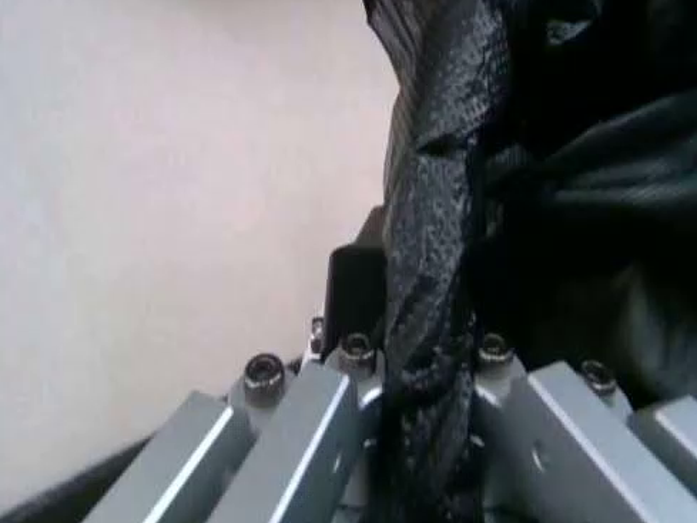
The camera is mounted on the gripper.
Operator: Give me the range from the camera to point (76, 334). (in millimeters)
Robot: 389mm
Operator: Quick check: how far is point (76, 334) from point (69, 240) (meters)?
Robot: 0.067m
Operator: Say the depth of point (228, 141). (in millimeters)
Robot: 380mm
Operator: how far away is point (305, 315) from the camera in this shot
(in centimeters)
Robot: 49.0cm
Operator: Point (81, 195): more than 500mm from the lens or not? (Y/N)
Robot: N
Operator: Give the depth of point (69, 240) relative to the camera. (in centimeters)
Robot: 35.6cm
